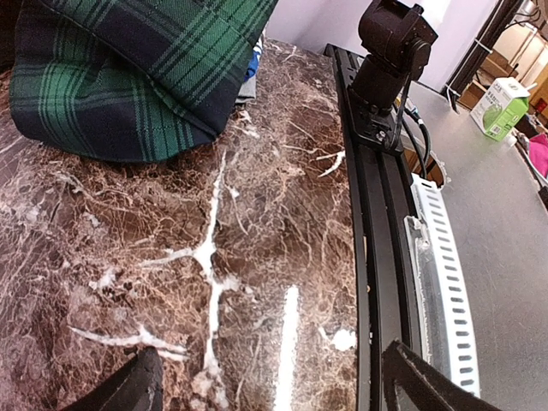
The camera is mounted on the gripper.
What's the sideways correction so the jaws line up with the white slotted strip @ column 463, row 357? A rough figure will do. 16 cm right or so.
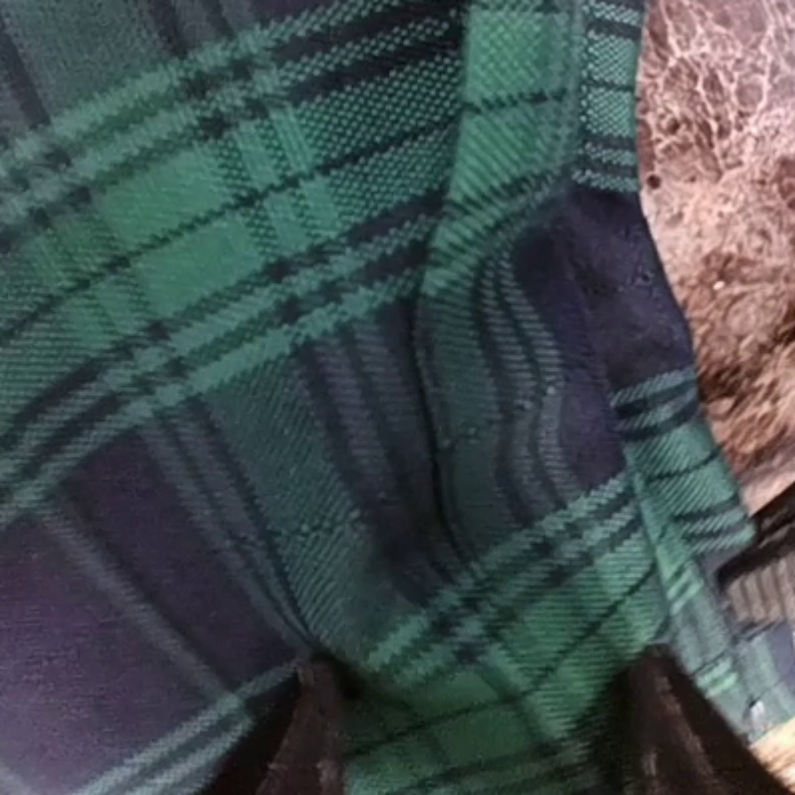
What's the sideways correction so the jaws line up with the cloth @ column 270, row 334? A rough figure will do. 3 cm left or so.
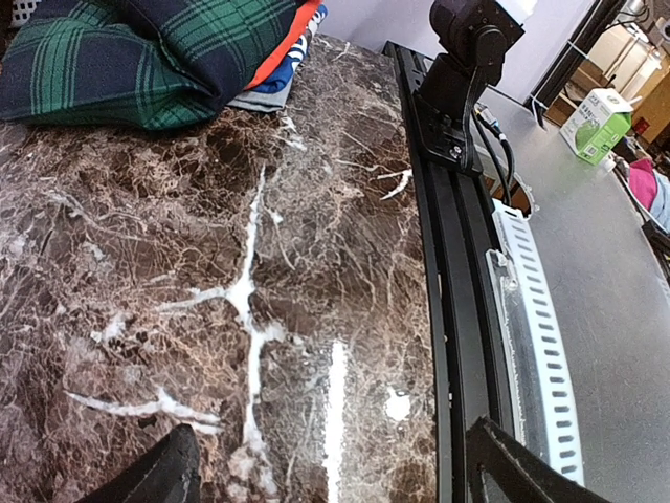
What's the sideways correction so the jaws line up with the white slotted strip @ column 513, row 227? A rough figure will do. 17 cm right or so.
